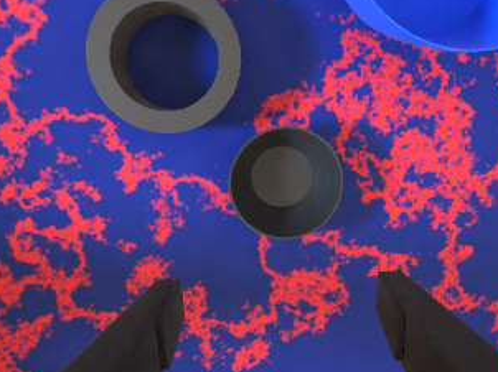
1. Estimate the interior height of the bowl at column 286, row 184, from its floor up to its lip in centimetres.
3.4
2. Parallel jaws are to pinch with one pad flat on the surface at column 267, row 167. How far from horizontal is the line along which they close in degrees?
90
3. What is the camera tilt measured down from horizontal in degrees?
79
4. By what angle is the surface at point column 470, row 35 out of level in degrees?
77
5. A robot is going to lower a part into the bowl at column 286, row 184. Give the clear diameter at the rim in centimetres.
8.7
